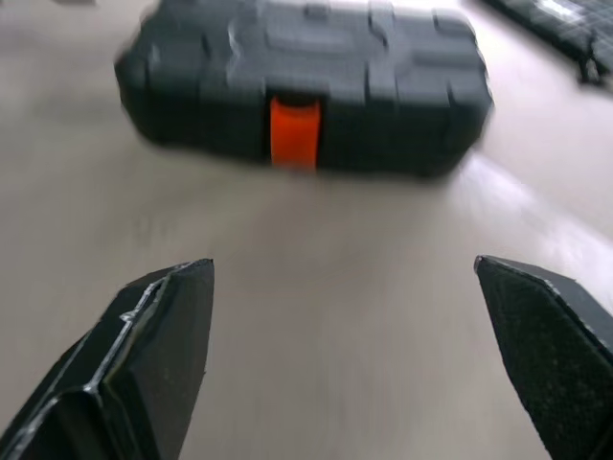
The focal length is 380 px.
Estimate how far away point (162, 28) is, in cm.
25.5
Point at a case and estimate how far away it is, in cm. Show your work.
Position in the image: (307, 77)
Edges: (115, 68), (490, 95)
Apparent size = sqrt((490 - 115)^2 + (95 - 68)^2) = 376 px
Physical size ≈ 23.8 cm
Depth = focal length * physical size / apparent size = 380 * 23.8 / 376 = 24.1 cm
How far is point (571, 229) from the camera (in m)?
0.23
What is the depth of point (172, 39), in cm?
24.9
